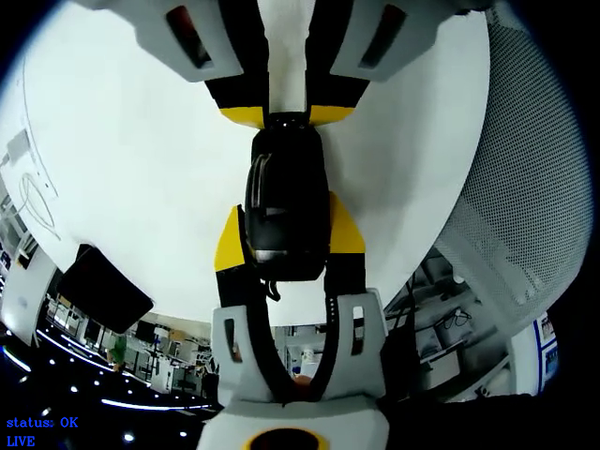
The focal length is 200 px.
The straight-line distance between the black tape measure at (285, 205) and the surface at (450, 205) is 22 centimeters.
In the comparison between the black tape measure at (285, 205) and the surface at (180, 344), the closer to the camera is the black tape measure at (285, 205).
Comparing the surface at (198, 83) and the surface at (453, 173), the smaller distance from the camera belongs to the surface at (198, 83).
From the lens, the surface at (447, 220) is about 22 centimeters away.
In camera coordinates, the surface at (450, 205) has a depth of 19 centimeters.
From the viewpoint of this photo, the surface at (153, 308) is 42 centimeters away.
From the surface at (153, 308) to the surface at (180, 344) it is 476 centimeters.
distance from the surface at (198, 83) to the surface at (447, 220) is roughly 32 centimeters
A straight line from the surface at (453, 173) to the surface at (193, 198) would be 27 centimeters long.
